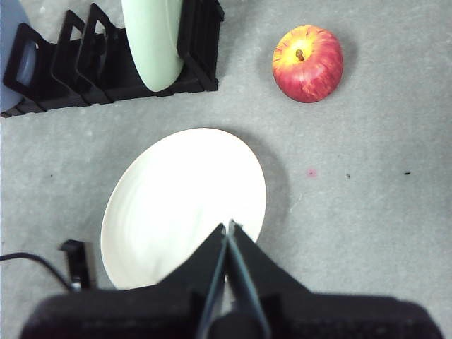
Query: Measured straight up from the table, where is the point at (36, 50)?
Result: Around 3.9 cm
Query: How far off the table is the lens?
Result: Around 33.7 cm
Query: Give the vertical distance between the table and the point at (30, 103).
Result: Around 2.4 cm
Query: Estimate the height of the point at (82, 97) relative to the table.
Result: Around 2.3 cm
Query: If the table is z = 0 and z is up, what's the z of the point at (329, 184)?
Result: Around 0.0 cm
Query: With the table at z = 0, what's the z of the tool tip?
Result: Around 21.8 cm
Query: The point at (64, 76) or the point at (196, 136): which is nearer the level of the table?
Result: The point at (196, 136)
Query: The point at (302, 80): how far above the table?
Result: Around 5.8 cm
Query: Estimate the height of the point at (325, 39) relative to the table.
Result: Around 6.4 cm
